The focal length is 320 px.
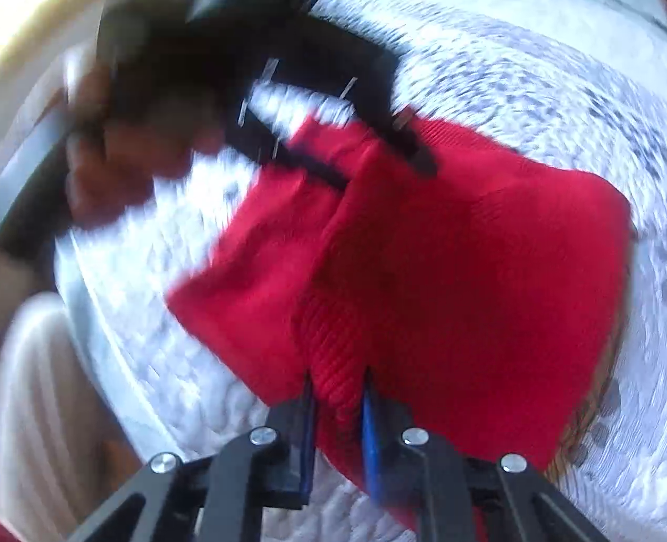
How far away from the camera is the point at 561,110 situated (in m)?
0.30

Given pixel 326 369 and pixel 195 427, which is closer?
pixel 326 369

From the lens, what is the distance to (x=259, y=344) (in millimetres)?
183

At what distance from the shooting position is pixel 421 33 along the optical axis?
0.43m

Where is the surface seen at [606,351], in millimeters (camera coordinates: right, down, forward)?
(190, 51, 160)

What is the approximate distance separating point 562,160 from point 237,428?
15.05 inches

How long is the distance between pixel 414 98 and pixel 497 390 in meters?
0.33

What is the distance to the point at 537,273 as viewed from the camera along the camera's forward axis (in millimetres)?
172

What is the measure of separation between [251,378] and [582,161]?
374 mm

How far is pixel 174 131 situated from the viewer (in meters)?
0.11

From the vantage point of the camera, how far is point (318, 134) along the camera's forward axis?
26.7cm

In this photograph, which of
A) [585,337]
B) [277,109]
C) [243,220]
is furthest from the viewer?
[277,109]

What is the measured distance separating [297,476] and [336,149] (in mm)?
237

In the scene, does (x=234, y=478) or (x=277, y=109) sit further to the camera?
(x=277, y=109)

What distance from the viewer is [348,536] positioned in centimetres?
14.6

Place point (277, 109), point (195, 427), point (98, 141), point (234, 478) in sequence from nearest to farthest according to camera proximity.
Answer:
point (234, 478) < point (98, 141) < point (195, 427) < point (277, 109)

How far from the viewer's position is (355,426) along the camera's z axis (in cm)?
10.8

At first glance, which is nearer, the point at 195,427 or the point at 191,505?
the point at 191,505

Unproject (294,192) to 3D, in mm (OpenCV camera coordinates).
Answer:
(-28, -57, 227)

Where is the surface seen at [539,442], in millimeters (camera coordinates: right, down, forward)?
(116, 94, 135)

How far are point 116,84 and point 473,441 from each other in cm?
23.1

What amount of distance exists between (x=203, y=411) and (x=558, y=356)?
233mm

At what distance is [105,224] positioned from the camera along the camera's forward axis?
0.11 metres
